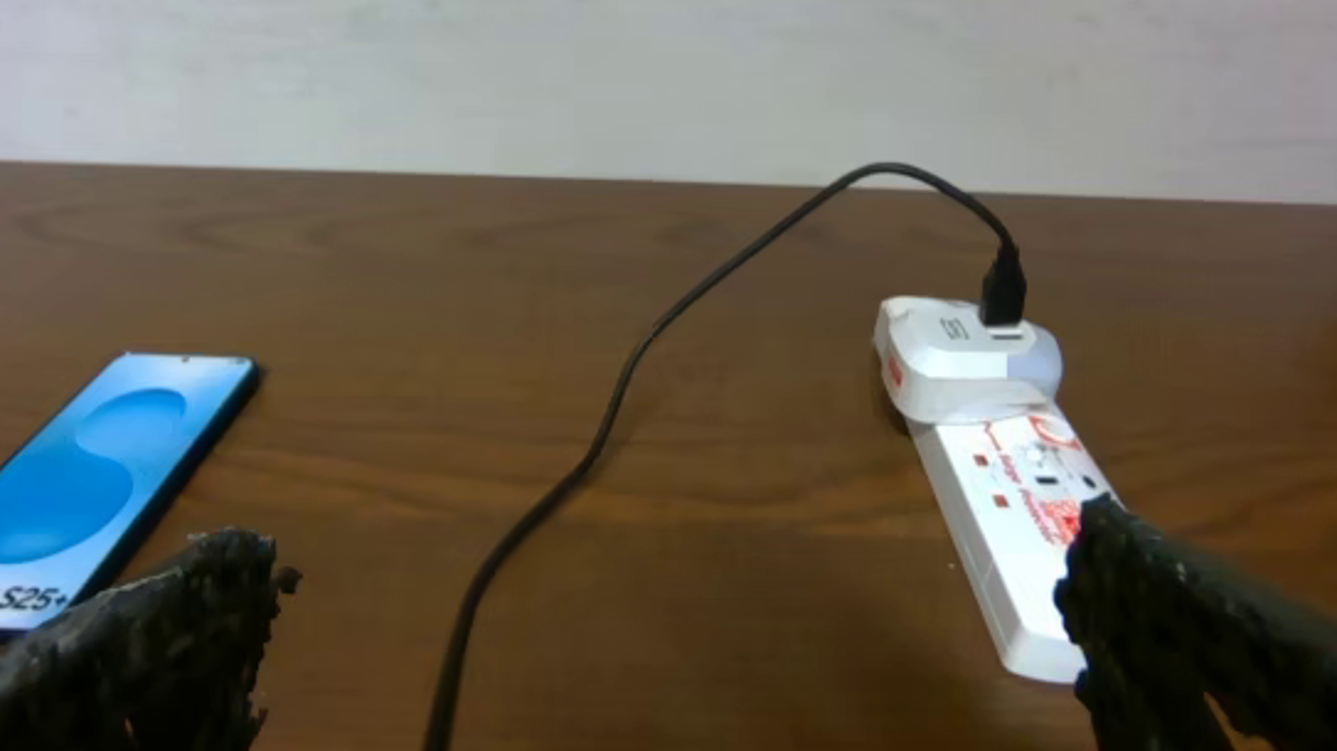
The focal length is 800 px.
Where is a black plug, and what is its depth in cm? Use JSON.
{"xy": [1005, 279], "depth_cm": 34.1}
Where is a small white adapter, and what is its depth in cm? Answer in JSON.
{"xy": [973, 373], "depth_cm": 33.2}
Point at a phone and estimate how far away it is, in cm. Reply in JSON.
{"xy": [48, 528], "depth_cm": 29.8}
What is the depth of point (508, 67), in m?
0.58
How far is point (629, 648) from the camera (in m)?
0.27
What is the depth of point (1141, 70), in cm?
57.2
